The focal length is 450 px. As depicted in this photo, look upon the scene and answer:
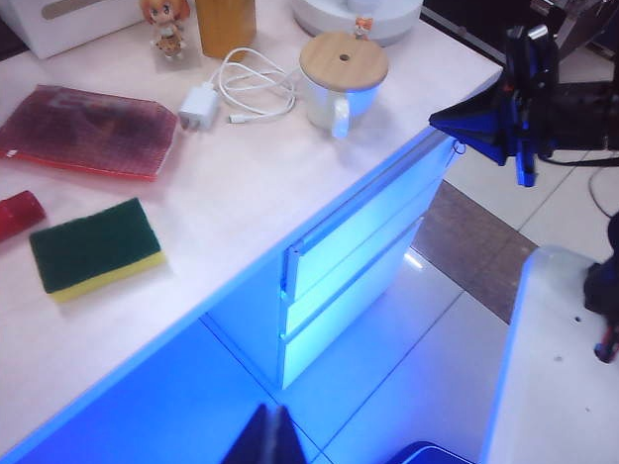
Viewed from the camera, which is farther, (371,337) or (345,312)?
(371,337)

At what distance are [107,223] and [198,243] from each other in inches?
3.44

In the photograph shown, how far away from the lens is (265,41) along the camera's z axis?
664mm

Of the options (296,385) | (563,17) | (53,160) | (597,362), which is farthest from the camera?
(563,17)

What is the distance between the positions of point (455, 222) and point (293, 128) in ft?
3.63

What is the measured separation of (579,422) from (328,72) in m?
0.43

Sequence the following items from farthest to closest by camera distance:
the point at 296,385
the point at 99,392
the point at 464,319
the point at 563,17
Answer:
1. the point at 563,17
2. the point at 464,319
3. the point at 296,385
4. the point at 99,392

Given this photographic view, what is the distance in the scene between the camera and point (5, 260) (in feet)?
1.45

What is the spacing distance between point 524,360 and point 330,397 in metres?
0.81

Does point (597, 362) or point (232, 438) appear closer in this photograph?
point (597, 362)

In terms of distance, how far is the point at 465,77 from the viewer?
655 millimetres

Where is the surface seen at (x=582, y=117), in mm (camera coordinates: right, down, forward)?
(224, -94, 368)

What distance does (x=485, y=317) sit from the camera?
1.34 m

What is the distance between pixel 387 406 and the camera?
3.849ft

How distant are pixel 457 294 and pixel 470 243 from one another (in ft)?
0.70

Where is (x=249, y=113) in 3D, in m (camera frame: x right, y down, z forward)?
(-0.077, -0.152, 0.578)

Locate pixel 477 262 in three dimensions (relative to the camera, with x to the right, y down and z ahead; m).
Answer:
(0.549, 0.100, 1.460)

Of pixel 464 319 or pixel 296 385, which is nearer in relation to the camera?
pixel 296 385

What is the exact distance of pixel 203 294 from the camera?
0.44 m

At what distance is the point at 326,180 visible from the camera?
0.53 metres

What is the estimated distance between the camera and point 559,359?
0.44 meters

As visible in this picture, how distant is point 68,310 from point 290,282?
27.8 cm

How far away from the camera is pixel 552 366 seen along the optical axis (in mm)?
435
